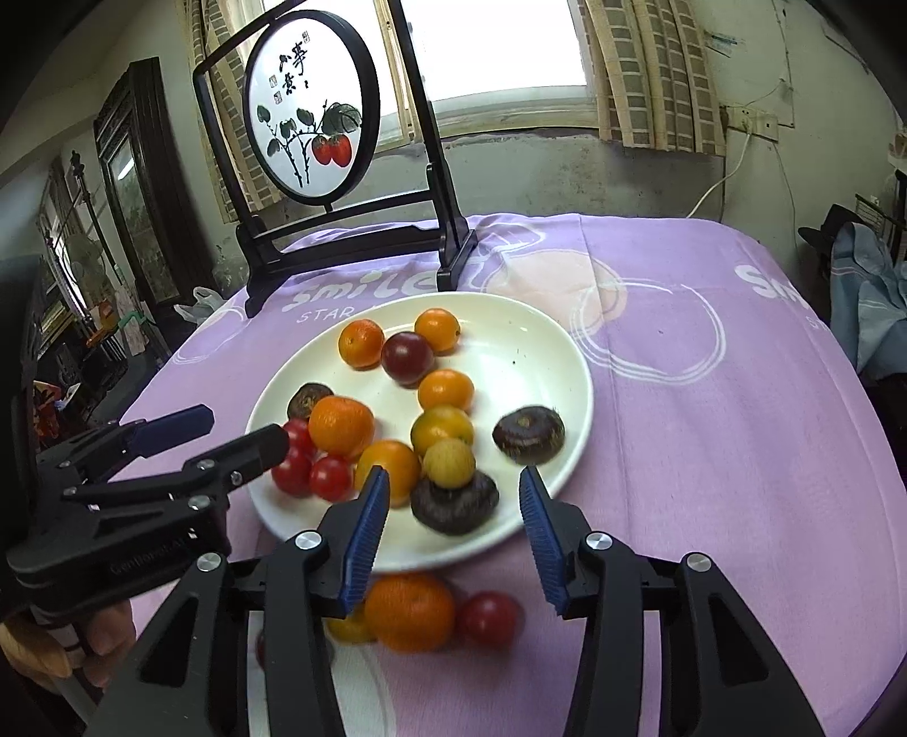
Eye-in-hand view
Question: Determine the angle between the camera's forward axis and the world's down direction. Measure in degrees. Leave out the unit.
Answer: 49

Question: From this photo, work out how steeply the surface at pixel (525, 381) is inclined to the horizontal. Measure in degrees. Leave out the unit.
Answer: 4

